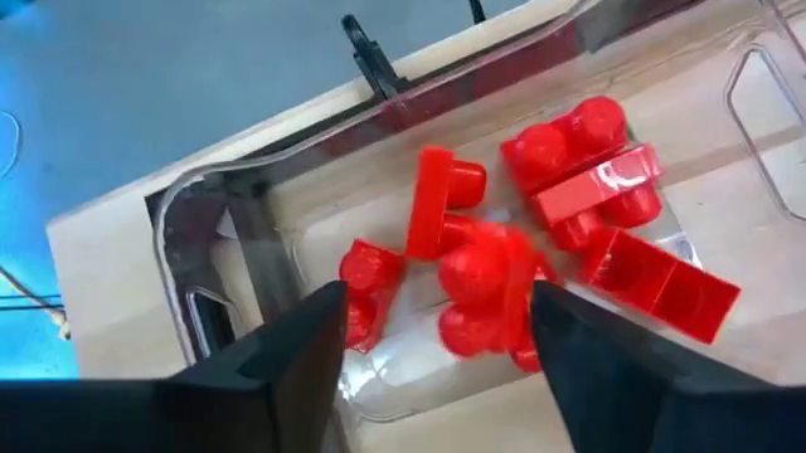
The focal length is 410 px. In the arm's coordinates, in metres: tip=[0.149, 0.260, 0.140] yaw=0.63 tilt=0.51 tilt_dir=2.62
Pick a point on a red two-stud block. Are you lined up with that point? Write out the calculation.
Red two-stud block: pixel (652, 282)
Spot straight below the gripper: (463, 292)
Gap right in the picture ≈ 0.088 m
Gap up in the picture ≈ 0.002 m
Picture right, in the arm's axes = (cos(yaw), sin(yaw)) = (cos(0.63), sin(0.63)) = (0.808, 0.589)
Picture up, in the arm's axes = (-sin(yaw), cos(yaw)) = (-0.589, 0.808)
Move = gap right × picture right + gap up × picture up = 0.088 × (0.808, 0.589) + 0.002 × (-0.589, 0.808) = (0.070, 0.053) m
New position = tip + move = (0.149, 0.260) + (0.070, 0.053) = (0.219, 0.313) m
Length of the move = √(0.070² + 0.053²) = 0.088 m
Lined up (within 0.02 m)? 0.088 ≥ 0.02, so no
